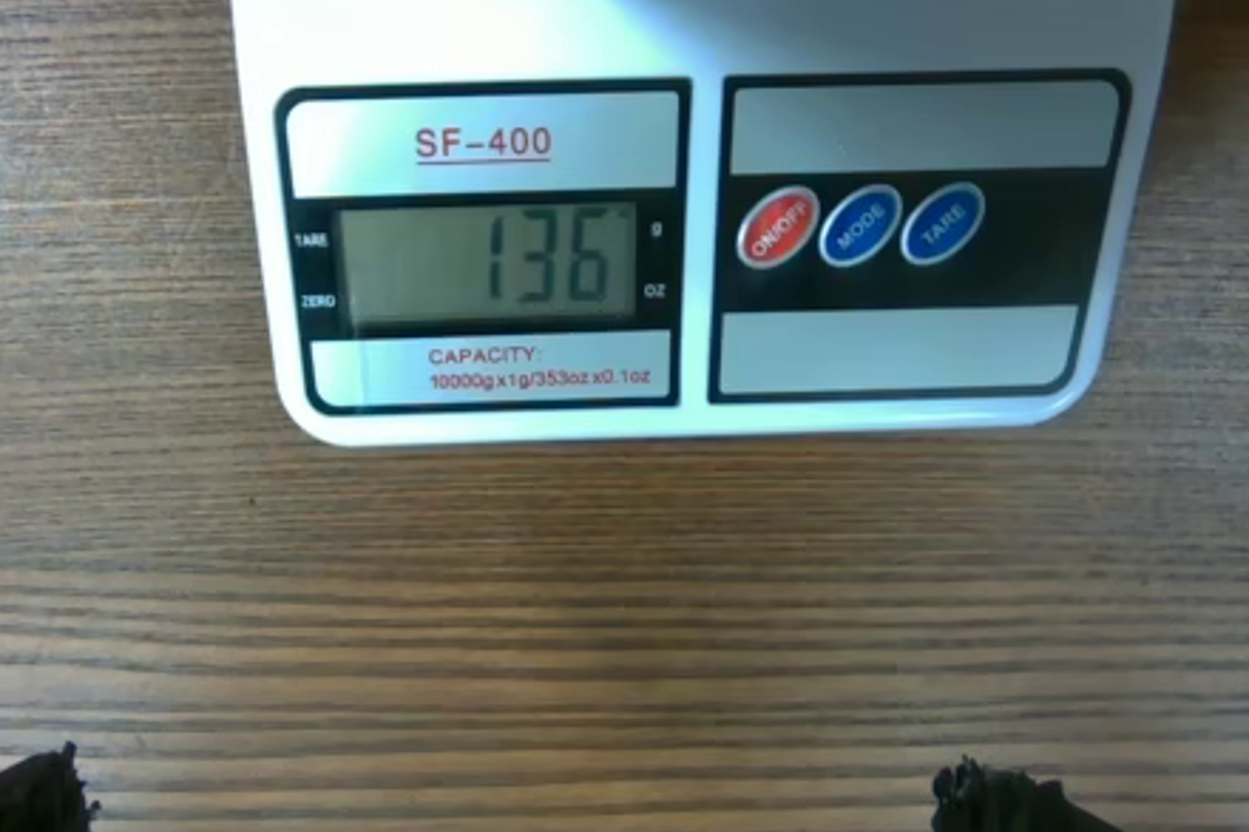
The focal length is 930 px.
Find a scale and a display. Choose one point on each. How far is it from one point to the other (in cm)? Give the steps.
Scale: pixel (668, 203), depth ≈ 15.6 cm
Display: pixel (498, 262), depth ≈ 16.0 cm
Gap in the image plane ≈ 3.1 cm
Depth gap = 16.0 - 15.6 = 0.4 cm
Total distance = sqrt(gap in the image plane^2 + depth gap^2) = sqrt(3.1^2 + 0.4^2) = 3.1 cm
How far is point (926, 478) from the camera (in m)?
0.19
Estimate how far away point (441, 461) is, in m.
0.19
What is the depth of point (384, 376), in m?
0.17
